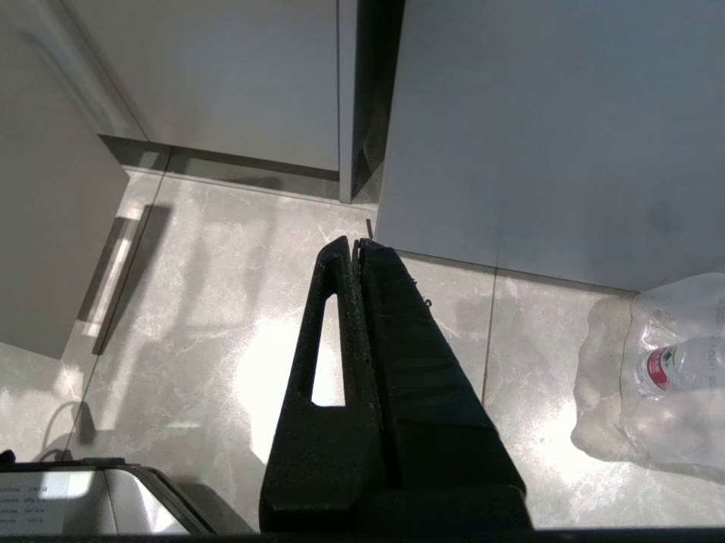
Question: Compute the norm of the vector from the spot at x=0, y=324 to the spot at x=686, y=481. [cm] Number only.
Answer: 94.3

Question: quick q: the spot at x=686, y=481 farther from cam than the spot at x=0, y=324?
Answer: Yes

Question: whats closer to the camera the spot at x=316, y=78 or the spot at x=198, y=228
Answer: spot at x=316, y=78

Question: distance camera the spot at x=231, y=78
[cm] Number only.
Answer: 58.6

Question: Say the depth of the spot at x=229, y=173. [cm] Number only.
Answer: 84.0

Question: Determine whether the spot at x=163, y=35 is located at a distance greater than 100cm from the camera.
Answer: No

